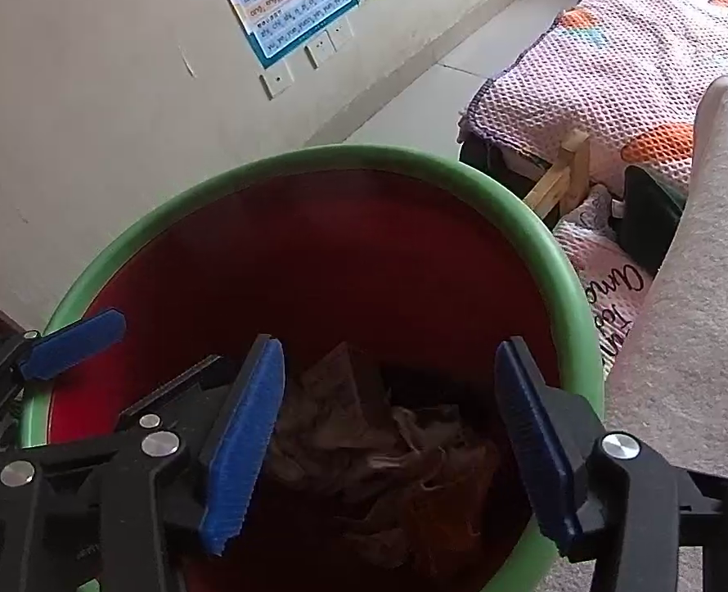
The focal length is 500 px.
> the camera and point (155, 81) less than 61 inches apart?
yes
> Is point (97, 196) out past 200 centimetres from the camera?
no
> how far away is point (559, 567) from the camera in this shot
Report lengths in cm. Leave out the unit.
15.8
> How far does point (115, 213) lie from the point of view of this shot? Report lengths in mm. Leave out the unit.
1232
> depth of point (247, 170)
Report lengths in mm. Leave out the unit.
242
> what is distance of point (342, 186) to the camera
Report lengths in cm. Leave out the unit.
23.6
